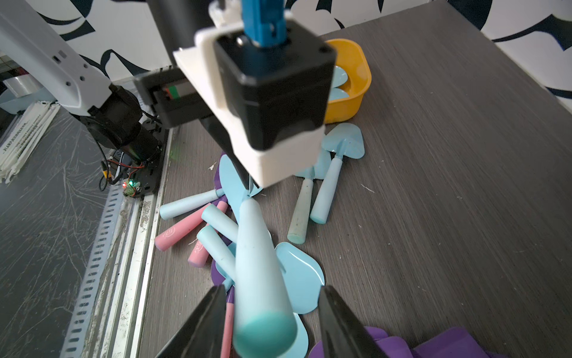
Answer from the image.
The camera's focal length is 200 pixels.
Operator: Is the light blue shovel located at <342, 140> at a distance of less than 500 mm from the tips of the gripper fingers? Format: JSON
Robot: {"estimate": true}
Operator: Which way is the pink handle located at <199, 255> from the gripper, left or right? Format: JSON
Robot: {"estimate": "left"}
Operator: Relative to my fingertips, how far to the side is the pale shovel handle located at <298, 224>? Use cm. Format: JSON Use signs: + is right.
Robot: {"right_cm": 3.1}
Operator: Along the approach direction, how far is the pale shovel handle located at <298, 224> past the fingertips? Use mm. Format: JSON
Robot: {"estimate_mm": 165}
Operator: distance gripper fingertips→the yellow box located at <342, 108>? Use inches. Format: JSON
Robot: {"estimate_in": 13.0}
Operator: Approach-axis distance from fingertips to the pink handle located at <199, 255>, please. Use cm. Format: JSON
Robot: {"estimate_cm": 15.6}
